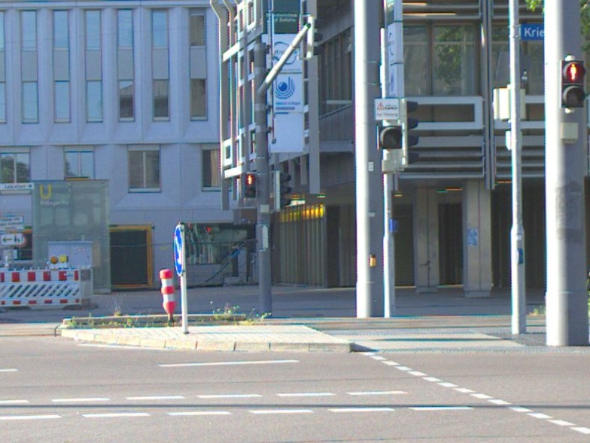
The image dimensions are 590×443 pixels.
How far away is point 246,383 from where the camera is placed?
24485 millimetres

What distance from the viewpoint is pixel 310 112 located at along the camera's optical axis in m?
67.0

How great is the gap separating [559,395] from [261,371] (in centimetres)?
401

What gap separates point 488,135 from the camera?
2591 inches

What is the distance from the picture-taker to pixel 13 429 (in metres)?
19.6

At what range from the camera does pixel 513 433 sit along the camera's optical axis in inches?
748

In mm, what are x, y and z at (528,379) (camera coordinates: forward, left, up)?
(24572, -2224, -1493)

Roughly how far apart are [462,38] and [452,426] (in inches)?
2103

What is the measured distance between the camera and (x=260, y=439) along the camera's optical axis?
18696 millimetres

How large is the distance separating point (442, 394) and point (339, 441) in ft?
16.1

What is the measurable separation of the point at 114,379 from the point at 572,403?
196 inches

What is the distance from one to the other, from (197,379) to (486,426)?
575cm

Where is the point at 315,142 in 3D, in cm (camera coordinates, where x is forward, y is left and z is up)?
(6696, -54, 204)

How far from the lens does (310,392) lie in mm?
23401

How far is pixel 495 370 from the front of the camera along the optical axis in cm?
2579

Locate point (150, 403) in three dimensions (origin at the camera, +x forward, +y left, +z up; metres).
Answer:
(22.07, 1.24, -1.54)

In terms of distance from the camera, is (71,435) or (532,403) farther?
(532,403)

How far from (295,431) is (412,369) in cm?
677

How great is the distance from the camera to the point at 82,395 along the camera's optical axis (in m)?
23.0

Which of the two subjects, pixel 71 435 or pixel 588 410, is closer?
pixel 71 435
